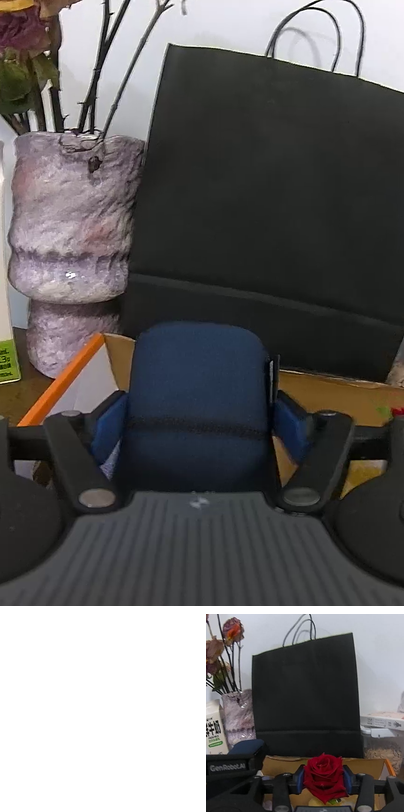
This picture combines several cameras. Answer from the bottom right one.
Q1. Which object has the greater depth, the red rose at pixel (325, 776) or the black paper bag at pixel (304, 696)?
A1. black paper bag

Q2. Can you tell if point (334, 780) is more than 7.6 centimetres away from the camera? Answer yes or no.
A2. yes

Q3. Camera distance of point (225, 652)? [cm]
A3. 48.6

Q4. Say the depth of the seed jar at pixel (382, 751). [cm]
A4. 27.1

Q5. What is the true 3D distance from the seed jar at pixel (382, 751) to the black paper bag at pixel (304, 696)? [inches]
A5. 8.3

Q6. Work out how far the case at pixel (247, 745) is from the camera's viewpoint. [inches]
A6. 7.9

